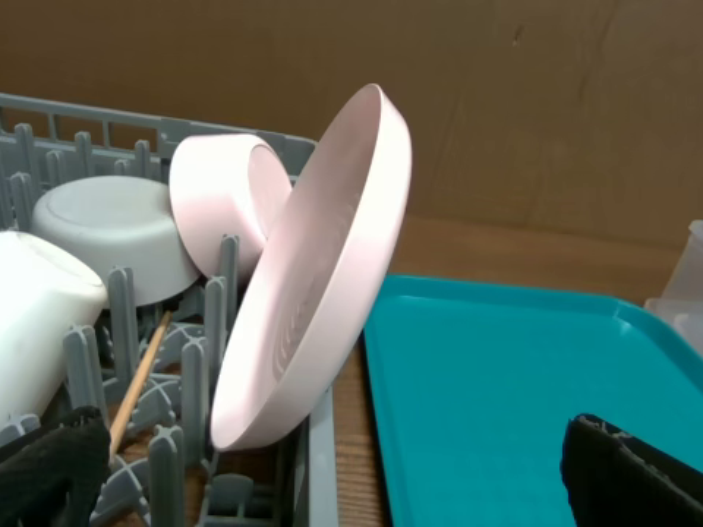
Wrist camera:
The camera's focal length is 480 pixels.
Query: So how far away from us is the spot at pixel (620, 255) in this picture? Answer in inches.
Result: It's 24.9 in away.
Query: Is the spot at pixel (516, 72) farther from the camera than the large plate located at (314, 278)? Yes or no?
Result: yes
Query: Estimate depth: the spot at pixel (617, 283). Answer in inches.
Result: 22.1 in, roughly.
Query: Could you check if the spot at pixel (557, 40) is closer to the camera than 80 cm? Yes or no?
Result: yes
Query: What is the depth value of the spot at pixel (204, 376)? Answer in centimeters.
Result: It's 22.1 cm away.
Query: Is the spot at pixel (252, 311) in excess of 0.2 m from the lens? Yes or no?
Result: yes
